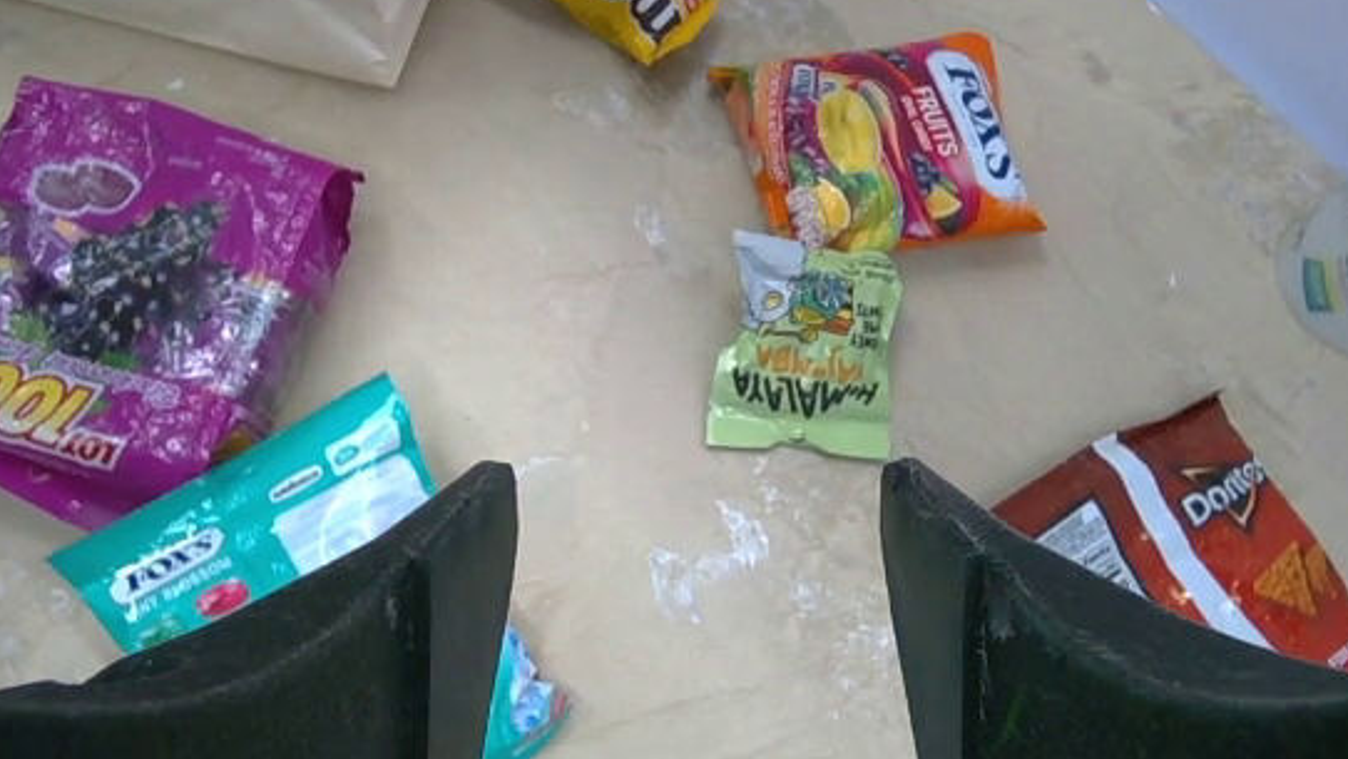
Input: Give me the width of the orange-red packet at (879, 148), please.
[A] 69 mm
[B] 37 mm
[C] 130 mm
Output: C
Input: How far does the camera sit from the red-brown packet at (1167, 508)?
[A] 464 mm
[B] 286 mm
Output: A
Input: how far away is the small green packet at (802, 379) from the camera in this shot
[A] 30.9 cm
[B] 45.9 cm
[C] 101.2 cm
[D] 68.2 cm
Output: B
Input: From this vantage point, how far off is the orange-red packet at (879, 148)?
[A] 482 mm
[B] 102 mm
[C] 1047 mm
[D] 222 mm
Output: A
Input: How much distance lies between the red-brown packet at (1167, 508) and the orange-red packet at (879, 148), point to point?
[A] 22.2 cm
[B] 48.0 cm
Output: A
